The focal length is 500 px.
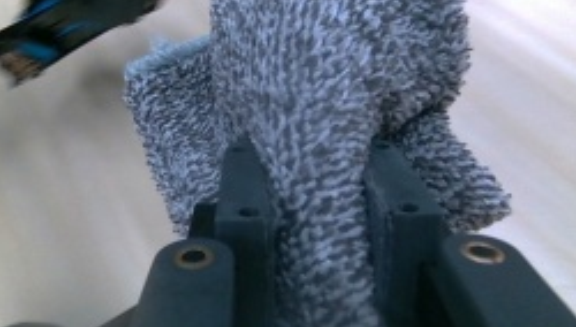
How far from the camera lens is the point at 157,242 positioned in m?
0.226

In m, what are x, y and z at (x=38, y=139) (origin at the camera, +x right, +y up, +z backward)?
(-0.141, 0.014, -0.273)

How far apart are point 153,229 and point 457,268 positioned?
182 mm

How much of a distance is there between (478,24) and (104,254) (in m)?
0.217

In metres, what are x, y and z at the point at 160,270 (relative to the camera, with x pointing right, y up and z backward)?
(-0.018, -0.015, -0.069)

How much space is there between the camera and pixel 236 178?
90 mm

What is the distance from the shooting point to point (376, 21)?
9.6cm

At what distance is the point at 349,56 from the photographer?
0.308 feet

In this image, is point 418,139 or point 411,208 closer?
point 411,208

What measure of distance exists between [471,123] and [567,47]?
0.064 m

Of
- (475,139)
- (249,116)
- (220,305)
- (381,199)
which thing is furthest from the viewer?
(475,139)

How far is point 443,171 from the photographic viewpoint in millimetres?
110

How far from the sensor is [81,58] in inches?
11.87

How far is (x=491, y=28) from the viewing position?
25.6cm

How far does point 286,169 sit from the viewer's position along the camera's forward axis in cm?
9.2

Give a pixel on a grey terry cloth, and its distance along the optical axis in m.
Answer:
(339, 67), 0.093 m

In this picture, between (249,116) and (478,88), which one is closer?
(249,116)

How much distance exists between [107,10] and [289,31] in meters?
0.096
